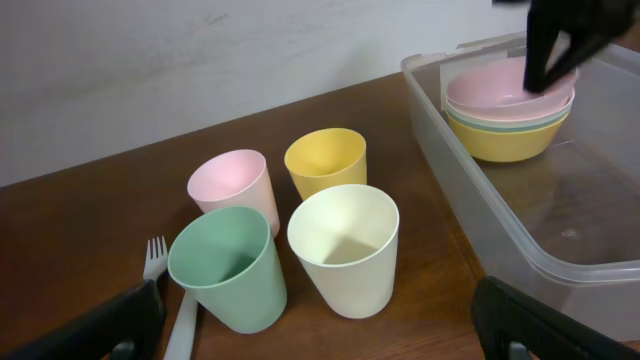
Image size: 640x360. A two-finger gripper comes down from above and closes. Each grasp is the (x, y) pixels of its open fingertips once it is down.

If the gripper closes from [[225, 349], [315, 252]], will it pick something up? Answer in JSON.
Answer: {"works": false, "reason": "slips"}

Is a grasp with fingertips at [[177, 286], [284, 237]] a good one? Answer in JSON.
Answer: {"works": true}

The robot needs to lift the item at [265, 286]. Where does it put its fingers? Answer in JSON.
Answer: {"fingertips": [[179, 301], [283, 233]]}

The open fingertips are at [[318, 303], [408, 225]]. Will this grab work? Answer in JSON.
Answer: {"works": true}

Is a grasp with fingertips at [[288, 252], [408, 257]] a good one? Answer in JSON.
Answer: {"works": true}

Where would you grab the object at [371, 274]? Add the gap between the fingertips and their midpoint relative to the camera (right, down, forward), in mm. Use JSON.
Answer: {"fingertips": [[289, 261], [407, 231]], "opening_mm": 90, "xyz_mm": [19, 48, 239]}

